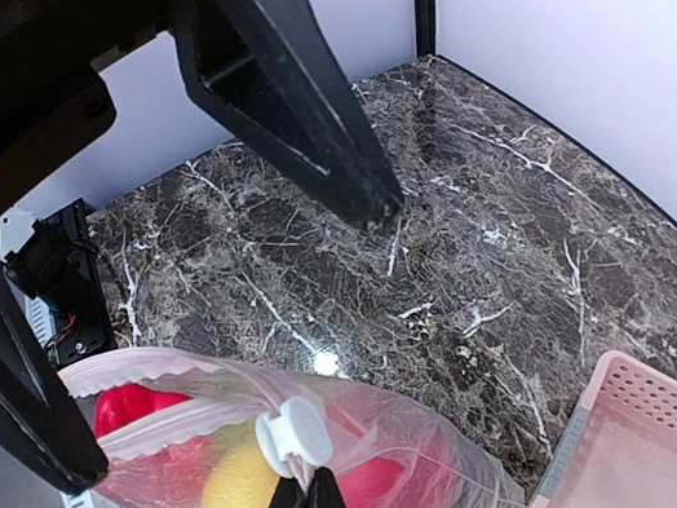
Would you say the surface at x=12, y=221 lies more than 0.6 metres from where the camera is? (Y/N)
N

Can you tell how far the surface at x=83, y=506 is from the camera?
~35.8 centimetres

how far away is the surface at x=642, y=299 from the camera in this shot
~44.3 centimetres

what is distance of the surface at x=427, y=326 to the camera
~46.0 centimetres

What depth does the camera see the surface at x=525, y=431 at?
~37.9 centimetres

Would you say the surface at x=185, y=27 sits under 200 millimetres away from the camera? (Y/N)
Y

